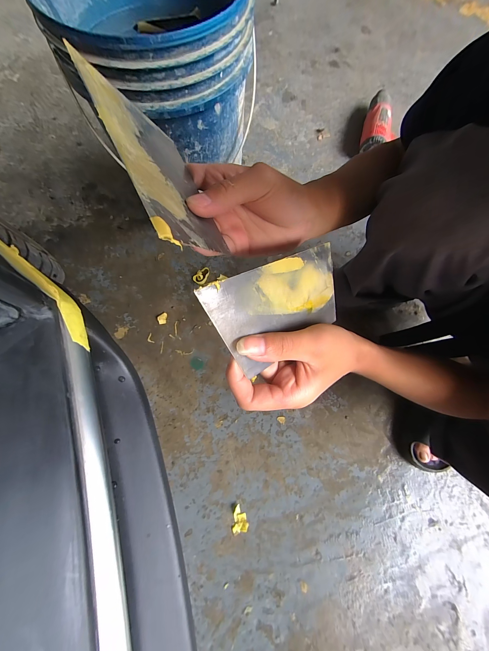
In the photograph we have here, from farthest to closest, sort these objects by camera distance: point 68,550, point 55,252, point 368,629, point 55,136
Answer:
point 55,136 → point 55,252 → point 368,629 → point 68,550

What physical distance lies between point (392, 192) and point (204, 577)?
2.301 ft

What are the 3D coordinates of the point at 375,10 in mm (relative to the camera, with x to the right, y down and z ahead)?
(508, -1223, 900)

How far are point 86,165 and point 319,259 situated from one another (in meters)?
0.852

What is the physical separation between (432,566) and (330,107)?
128.0 centimetres

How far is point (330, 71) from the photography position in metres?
0.834

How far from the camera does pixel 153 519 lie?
17.7 cm

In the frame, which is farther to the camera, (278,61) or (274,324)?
(278,61)

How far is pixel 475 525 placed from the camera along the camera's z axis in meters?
0.507

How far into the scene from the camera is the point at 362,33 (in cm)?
88.0

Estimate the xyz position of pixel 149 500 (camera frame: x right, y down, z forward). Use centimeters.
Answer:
(-7.2, 13.3, 17.9)

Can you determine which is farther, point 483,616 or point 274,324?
point 483,616

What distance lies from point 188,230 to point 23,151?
37.87 inches

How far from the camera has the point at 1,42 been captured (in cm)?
81.8

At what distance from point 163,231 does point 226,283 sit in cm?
4.6

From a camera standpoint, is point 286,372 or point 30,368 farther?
point 286,372

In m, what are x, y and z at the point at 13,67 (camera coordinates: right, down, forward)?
(-0.792, -0.886, 0.794)

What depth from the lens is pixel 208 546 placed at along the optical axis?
47.8 centimetres

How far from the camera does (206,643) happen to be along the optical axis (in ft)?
1.474

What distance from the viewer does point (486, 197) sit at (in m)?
0.159

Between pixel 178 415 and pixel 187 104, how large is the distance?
0.569 metres

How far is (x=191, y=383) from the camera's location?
541 mm

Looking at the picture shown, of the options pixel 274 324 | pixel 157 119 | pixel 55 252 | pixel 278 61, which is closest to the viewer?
pixel 274 324
